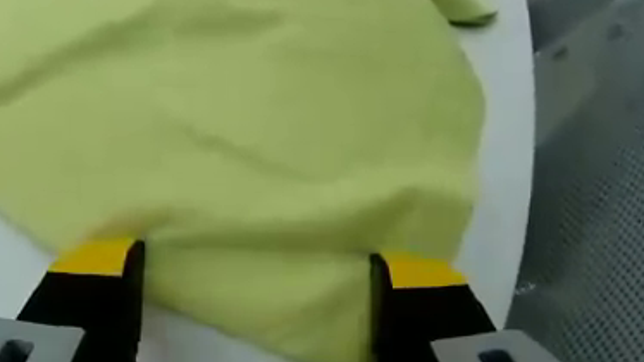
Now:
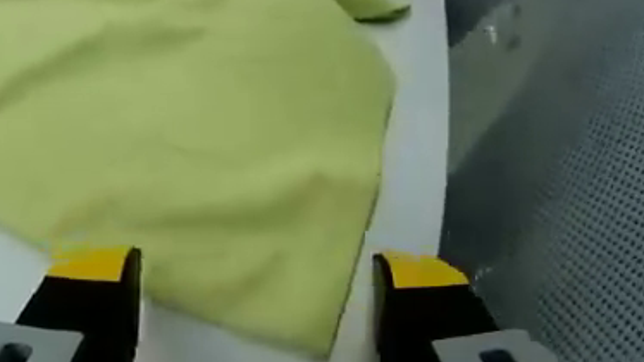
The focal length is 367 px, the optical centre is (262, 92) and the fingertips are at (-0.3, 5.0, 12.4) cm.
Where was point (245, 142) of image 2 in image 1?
[322, 155]
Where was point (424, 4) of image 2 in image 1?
[510, 12]
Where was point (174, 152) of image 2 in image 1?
[236, 160]
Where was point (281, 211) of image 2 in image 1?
[360, 240]
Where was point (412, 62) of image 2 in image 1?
[499, 77]
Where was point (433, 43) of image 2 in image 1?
[518, 59]
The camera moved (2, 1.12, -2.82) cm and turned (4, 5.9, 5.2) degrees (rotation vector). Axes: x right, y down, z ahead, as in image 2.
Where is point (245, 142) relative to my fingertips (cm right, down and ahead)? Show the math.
In image 1: (322, 155)
Lens distortion: small
With the camera's turn undone = (322, 155) rotated by (-4, -5.9, -5.2) degrees = (291, 177)
Shift in x = 291 − 245 = 46 px
Pixels from centre = 291 − 262 = 29 px
Depth = (focal length × move right − pixels from centre × move ahead) ÷ shift = (367 × 2 − 29 × (-2.82)) ÷ 46 = (734 − (-81.78)) ÷ 46 = 815.78 ÷ 46 = 17.7 cm
Right of the camera = (x − centre x) × depth ÷ focal length = (245 − 262) × 17.7 ÷ 367 = -0.8 cm
Down from the camera = (y − centre y) × depth ÷ focal length = (142 − 92) × 17.7 ÷ 367 = 2.4 cm
Offset = (right, down, depth) − fingertips = (-0.8, 2.4, 17.7) − (-0.3, 5.0, 12.4) = (-0.5, -2.6, 5.3) cm
Between the fingers? no
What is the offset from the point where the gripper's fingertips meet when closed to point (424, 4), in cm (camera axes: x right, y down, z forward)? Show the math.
In image 1: (510, 12)
Lens distortion: too large to triangulate
Depth ≈ 26.5 cm
Right of the camera ≈ 12.9 cm
Down from the camera ≈ -7.0 cm
Offset = (right, down, depth) − fingertips = (12.9, -7.0, 26.5) − (-0.3, 5.0, 12.4) = (13.2, -12.0, 14.1) cm
Between the fingers? no
